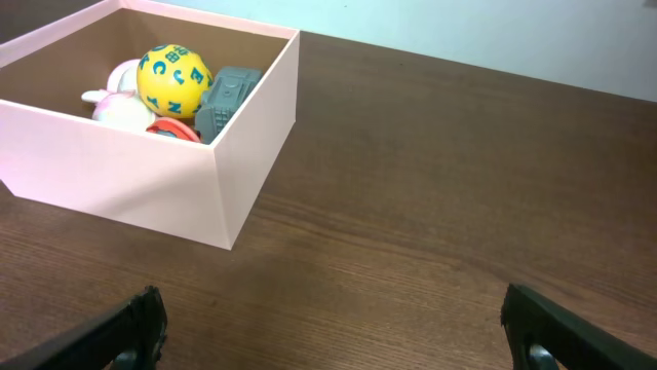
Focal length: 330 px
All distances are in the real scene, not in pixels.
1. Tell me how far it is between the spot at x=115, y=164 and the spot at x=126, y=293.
8.8 cm
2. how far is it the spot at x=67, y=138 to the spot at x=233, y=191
10.5 cm
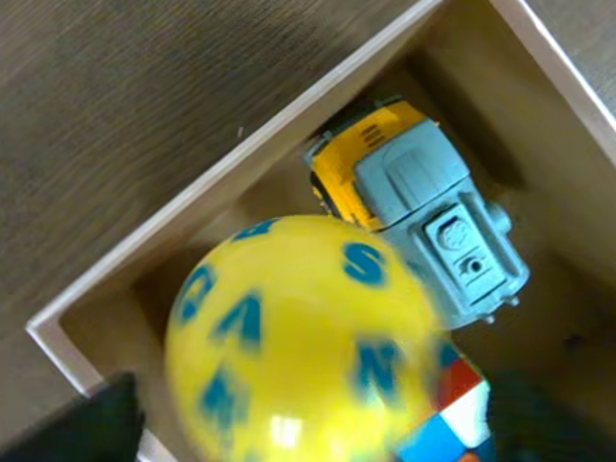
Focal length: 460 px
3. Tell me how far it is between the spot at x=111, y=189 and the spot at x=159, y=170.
2.8 cm
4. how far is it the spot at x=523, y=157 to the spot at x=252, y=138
12.7 cm
